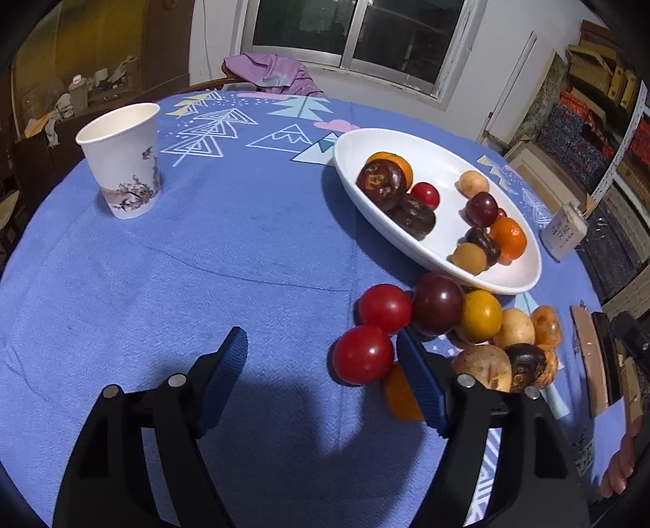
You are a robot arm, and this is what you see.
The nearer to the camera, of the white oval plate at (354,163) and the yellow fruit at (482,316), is the yellow fruit.
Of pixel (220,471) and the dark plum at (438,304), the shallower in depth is pixel (220,471).
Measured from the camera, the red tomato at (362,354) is 113 mm away.
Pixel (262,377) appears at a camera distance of 121 mm.
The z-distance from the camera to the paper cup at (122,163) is 124 mm.
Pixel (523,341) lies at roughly 134 mm from the camera.
